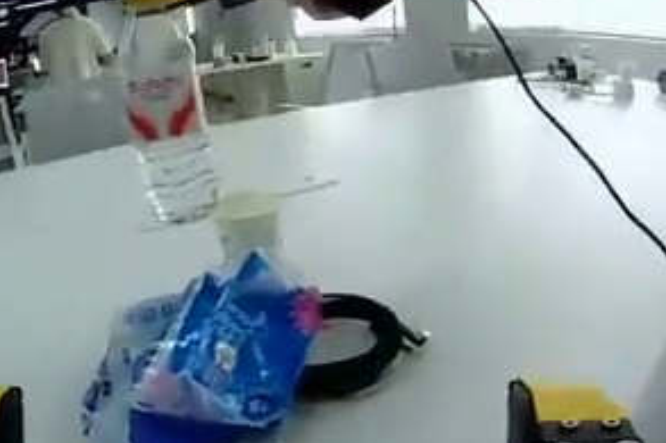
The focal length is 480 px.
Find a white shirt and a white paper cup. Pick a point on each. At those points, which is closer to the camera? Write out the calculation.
White shirt: at (76, 48), depth ≈ 260.8 cm
White paper cup: at (246, 216), depth ≈ 41.3 cm
Comparison: 41.3 < 260.8
Closer to the camera: white paper cup
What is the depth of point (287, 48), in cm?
394.7
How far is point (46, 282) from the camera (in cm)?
49.5
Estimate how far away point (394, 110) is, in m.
1.210
